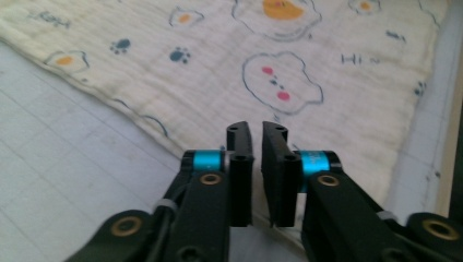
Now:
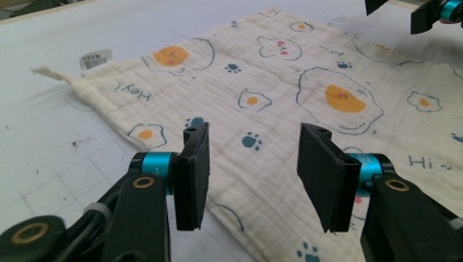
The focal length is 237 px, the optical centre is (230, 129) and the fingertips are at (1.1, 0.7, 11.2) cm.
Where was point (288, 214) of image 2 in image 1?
[214, 117]
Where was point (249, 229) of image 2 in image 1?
[173, 133]
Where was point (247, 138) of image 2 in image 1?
[175, 53]
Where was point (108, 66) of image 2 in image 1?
out of view
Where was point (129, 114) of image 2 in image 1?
[45, 43]
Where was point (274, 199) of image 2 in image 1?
[200, 104]
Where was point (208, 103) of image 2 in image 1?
[135, 25]
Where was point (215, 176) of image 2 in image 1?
[140, 91]
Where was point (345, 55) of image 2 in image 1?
out of view
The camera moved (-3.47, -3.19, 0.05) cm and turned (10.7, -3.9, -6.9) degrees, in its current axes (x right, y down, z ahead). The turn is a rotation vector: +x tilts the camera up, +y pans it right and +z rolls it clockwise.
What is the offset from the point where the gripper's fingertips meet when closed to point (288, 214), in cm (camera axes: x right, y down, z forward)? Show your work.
Match in image 1: (214, 117)
Lens distortion: small
Corrected for the turn = (214, 117) rotated by (-10.7, 3.9, 6.9) degrees = (229, 160)
Shift in x = 229 - 288 = -59 px
Pixels from centre = 229 - 230 = -1 px
Depth = (focal length * move right - pixels from centre * move ahead) / shift = (237 * (-3.47) - (-1) * 0.05) / (-59) = (-822.39 - (-0.05)) / (-59) = -822.34 / (-59) = 13.9 cm
Right of the camera = (x - centre x) * depth / focal length = (288 - 230) * 13.9 / 237 = 3.4 cm
Down from the camera = (y - centre y) * depth / focal length = (214 - 129) * 13.9 / 237 = 5.0 cm
From the fingertips = (right, down, depth) - fingertips = (3.4, 5.0, 13.9) - (1.1, 0.7, 11.2) = (2.3, 4.3, 2.7) cm
Would the fingertips close on that exact spot? no
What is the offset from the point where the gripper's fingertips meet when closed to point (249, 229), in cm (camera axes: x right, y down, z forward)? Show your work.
Match in image 1: (173, 133)
Lens distortion: small
Corrected for the turn = (173, 133) rotated by (-10.7, 3.9, 6.9) degrees = (186, 171)
Shift in x = 186 - 249 = -63 px
Pixels from centre = 186 - 230 = -44 px
Depth = (focal length * move right - pixels from centre * move ahead) / shift = (237 * (-3.47) - (-44) * 0.05) / (-63) = (-822.39 - (-2.2)) / (-63) = -820.19 / (-63) = 13.0 cm
Right of the camera = (x - centre x) * depth / focal length = (249 - 230) * 13.0 / 237 = 1.0 cm
Down from the camera = (y - centre y) * depth / focal length = (229 - 129) * 13.0 / 237 = 5.5 cm
From the fingertips = (right, down, depth) - fingertips = (1.0, 5.5, 13.0) - (1.1, 0.7, 11.2) = (-0.1, 4.8, 1.8) cm
Would the fingertips close on that exact spot? no
